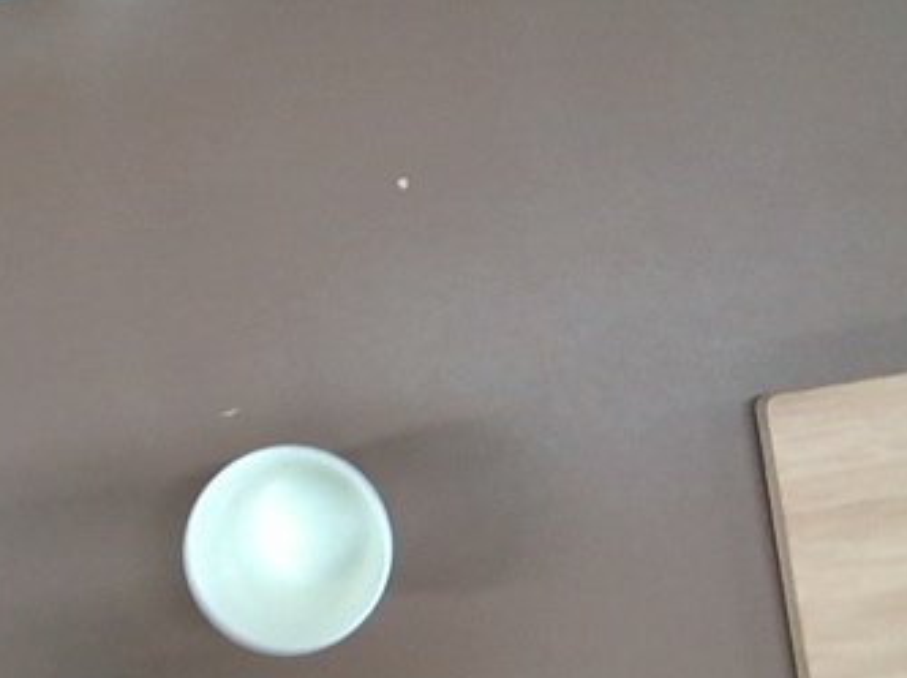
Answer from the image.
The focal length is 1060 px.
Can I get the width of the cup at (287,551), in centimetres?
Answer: The estimated width of the cup at (287,551) is 7.8cm.
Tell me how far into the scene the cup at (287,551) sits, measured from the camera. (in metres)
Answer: From the viewpoint of this photo, the cup at (287,551) is 0.412m away.
